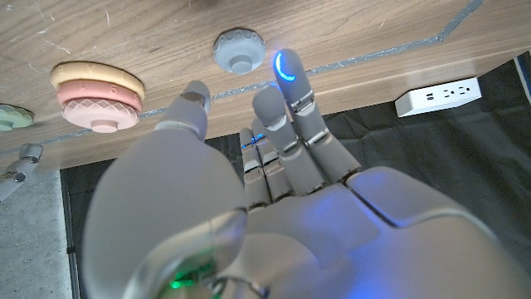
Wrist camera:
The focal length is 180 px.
the grey disc width, estimated: 0.057 m
depth of the grey disc: 0.200 m
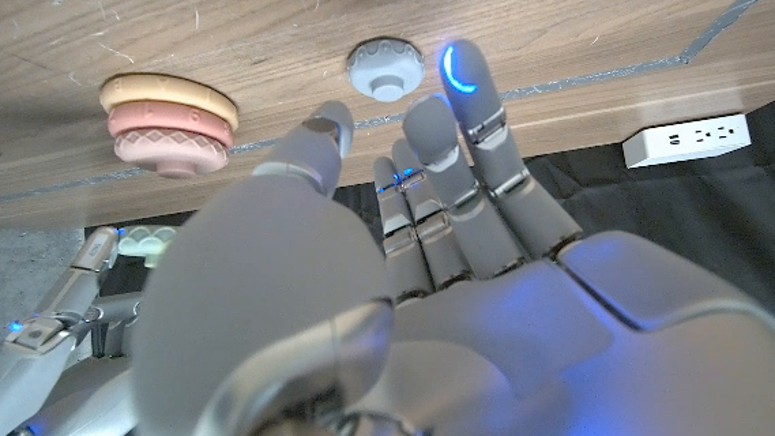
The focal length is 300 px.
the small grey-blue disc width, estimated: 0.058 m
depth of the white power strip: 0.455 m
